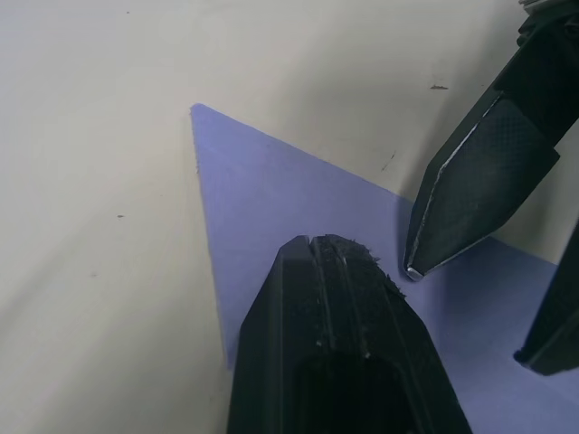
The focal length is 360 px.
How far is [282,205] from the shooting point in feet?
0.35

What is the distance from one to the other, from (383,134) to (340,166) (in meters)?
0.02

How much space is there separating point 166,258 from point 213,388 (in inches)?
1.46

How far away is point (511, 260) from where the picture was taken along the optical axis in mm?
99

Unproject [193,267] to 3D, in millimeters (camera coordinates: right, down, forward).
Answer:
(-26, 14, 97)

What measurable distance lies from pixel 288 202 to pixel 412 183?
0.139ft

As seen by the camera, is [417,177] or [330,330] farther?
[417,177]

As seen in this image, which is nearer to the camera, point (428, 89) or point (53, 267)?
point (53, 267)

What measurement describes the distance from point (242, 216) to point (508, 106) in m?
0.08

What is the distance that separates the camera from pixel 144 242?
0.10 metres

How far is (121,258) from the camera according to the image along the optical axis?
0.333 ft

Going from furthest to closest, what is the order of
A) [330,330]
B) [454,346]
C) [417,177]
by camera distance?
[417,177] → [454,346] → [330,330]

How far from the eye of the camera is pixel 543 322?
6.8cm

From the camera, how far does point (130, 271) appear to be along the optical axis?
9.7cm

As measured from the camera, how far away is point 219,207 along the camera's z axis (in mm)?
108

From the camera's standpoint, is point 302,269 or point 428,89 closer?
point 302,269

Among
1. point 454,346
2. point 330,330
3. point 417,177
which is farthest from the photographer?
point 417,177

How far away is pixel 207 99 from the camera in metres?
0.14

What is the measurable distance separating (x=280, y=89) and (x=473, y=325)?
0.351 feet

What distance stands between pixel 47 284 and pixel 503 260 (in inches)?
5.03

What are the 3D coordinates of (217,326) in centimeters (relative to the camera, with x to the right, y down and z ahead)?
(-1.8, 2.8, 9.0)

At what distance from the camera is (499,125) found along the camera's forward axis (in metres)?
0.09

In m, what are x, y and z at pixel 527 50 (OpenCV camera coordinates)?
(0.063, -0.044, 0.093)
